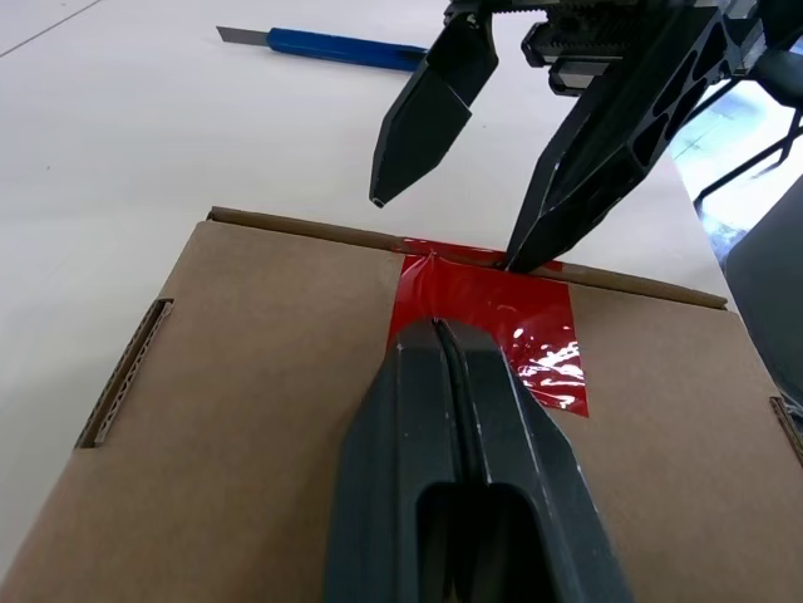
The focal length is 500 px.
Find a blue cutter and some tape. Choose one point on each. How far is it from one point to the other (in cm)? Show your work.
Blue cutter: pixel (338, 48), depth ≈ 33.9 cm
Tape: pixel (503, 315), depth ≈ 11.7 cm
Gap across the image ≈ 19.2 cm
Depth gap = 33.9 − 11.7 = 22.2 cm
Total distance = √(gap across the image² + depth gap²) = √(19.2² + 22.2²) = 29.4 cm
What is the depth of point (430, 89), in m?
0.170
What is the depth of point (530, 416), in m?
0.066
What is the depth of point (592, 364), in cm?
11.1
